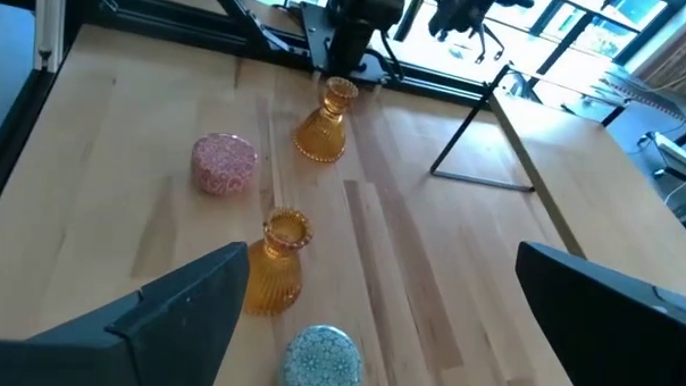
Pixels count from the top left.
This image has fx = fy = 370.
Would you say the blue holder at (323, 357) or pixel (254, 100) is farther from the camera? Pixel (254, 100).
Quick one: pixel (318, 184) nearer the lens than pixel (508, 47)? Yes.
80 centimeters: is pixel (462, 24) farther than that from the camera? No.
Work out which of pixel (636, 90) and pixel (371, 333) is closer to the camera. Pixel (371, 333).
